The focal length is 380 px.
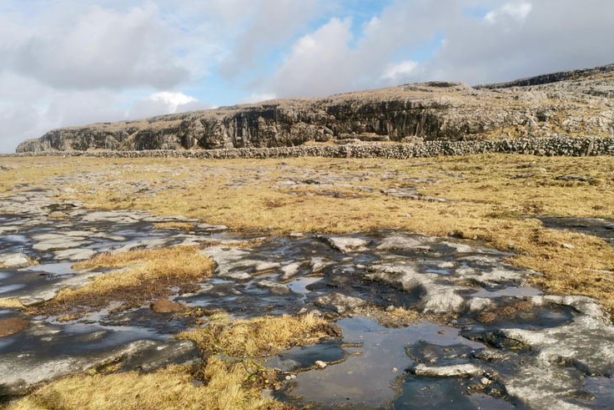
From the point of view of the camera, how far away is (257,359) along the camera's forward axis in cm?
801

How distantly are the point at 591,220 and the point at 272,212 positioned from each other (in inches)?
690

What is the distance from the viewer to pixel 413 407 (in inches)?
250

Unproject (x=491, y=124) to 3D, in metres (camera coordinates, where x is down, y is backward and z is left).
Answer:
(-11.04, -52.12, -25.47)

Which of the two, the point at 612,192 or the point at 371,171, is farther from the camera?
the point at 371,171

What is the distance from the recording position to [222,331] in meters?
8.95

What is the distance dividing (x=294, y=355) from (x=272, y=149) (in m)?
58.2

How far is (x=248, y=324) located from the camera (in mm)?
9278

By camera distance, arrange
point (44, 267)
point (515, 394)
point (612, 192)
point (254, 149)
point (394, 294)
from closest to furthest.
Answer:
point (515, 394), point (394, 294), point (44, 267), point (612, 192), point (254, 149)

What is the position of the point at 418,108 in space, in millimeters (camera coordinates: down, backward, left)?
(-15282, -60329, -17738)

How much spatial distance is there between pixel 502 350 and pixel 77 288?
39.4 feet

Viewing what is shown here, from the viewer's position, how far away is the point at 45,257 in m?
16.0

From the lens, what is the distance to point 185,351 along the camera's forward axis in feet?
27.1

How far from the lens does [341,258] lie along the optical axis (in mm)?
15356

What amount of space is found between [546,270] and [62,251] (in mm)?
19190

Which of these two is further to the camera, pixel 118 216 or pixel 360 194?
pixel 360 194

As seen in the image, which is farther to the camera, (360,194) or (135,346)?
(360,194)

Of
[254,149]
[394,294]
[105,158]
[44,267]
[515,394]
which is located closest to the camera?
[515,394]

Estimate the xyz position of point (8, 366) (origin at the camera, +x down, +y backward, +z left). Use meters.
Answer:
(3.13, -7.43, 5.80)

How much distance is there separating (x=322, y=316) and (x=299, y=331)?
1113mm

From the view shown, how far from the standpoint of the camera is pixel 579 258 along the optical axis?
43.2 ft

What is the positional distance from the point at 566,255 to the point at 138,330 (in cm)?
1417

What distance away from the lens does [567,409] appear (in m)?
5.93
